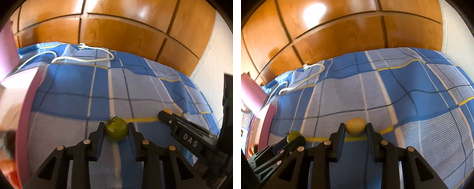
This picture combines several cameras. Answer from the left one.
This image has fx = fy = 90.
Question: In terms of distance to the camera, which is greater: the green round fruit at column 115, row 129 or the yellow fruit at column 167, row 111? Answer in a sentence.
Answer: When the green round fruit at column 115, row 129 and the yellow fruit at column 167, row 111 are compared by camera distance, the farther is the yellow fruit.

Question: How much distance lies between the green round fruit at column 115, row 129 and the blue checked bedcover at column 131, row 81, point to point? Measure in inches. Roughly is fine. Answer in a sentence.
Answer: The Euclidean distance from the green round fruit at column 115, row 129 to the blue checked bedcover at column 131, row 81 measures 6 in.

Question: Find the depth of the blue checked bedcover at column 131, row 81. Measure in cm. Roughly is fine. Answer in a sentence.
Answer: The distance between the lens and the blue checked bedcover at column 131, row 81 is 22 cm.

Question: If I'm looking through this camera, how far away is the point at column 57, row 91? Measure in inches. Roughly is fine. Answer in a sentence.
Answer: Looking through the camera, the point at column 57, row 91 is about 6 in away.

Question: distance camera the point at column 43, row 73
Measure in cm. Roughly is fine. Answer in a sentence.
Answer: The camera is separated from the point at column 43, row 73 by 16 cm.

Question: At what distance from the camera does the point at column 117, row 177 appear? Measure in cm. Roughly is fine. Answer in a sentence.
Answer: From the lens, the point at column 117, row 177 is about 8 cm away.

